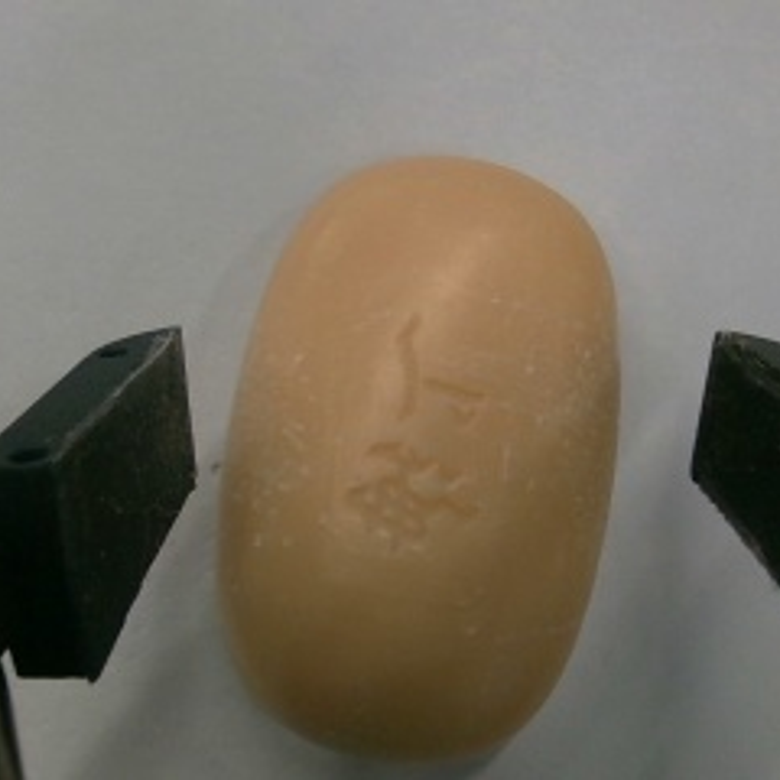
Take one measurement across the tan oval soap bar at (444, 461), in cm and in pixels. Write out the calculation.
Actual size ~ 5.1 cm
Edges: (231, 426), (609, 489)
Apparent size = sqrt((609 - 231)**2 + (489 - 426)**2) = 383 px
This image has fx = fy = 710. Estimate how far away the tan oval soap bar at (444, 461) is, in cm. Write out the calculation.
Distance = focal length * actual size / apparent size = 710 * 5.1 / 383 = 9.5 cm
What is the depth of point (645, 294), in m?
0.129
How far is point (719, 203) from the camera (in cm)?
13.2
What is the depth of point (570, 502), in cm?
10.0
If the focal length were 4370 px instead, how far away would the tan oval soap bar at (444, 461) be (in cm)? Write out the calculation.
Distance = focal length * actual size / apparent size = 4370 * 5.1 / 383 = 58.2 cm
